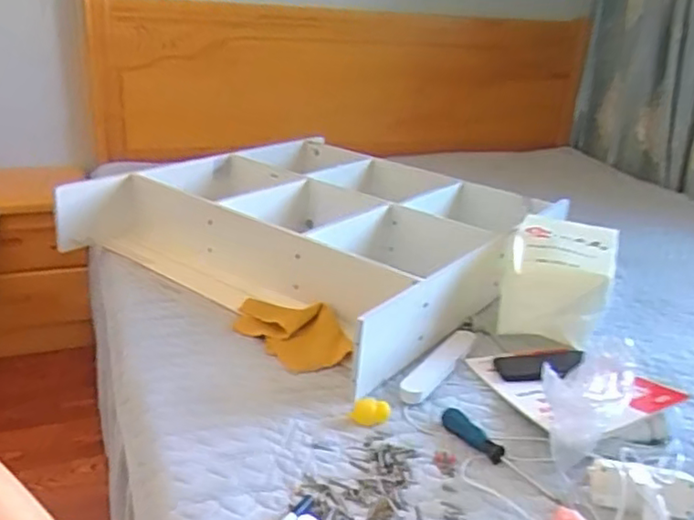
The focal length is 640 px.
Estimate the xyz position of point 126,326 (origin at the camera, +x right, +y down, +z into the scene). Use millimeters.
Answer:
(-384, 115, 1114)

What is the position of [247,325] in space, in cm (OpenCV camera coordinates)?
(-17.8, 11.6, 114.2)

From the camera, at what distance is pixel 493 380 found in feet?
3.464

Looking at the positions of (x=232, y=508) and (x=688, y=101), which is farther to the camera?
(x=688, y=101)

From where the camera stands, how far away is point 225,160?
5.348ft

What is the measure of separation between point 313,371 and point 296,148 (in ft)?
3.120

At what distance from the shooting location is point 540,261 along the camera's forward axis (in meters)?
1.145

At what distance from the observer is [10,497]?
285mm

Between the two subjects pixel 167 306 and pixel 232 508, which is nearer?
pixel 232 508

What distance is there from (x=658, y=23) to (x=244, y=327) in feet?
5.978

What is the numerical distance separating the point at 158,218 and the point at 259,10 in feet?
2.568

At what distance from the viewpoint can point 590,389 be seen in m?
0.841

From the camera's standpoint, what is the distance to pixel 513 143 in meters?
2.437

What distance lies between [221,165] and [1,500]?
1402mm

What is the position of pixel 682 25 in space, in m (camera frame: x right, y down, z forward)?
(1.098, -0.770, 2.096)

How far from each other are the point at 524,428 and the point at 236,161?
997 millimetres

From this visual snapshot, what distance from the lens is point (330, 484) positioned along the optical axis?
796 millimetres

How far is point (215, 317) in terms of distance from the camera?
1.170 m

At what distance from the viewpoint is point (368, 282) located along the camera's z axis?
3.660 ft

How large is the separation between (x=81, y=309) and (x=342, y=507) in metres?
1.149

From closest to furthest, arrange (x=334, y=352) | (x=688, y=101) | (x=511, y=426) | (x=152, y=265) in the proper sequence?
(x=511, y=426), (x=334, y=352), (x=152, y=265), (x=688, y=101)

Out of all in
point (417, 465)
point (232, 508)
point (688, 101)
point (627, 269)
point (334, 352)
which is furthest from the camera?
point (688, 101)

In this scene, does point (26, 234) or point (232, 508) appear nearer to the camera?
point (232, 508)
